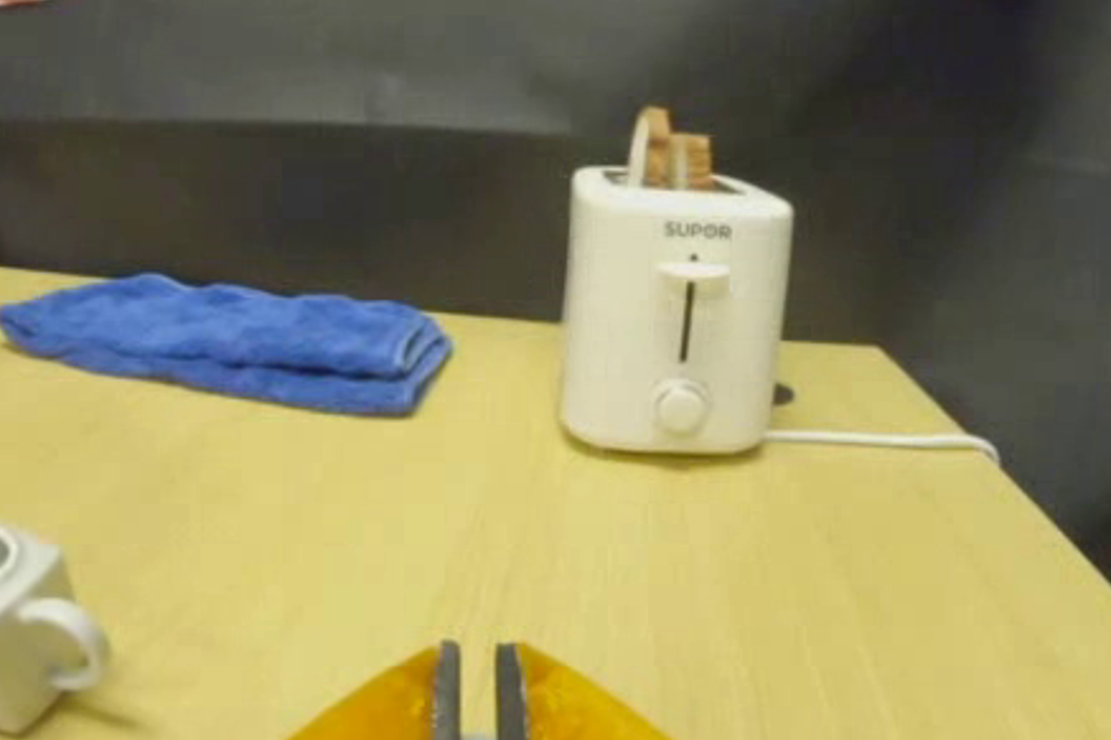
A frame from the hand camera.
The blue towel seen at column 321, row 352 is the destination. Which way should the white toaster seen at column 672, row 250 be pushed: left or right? left
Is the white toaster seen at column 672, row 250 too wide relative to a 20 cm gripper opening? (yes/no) No.
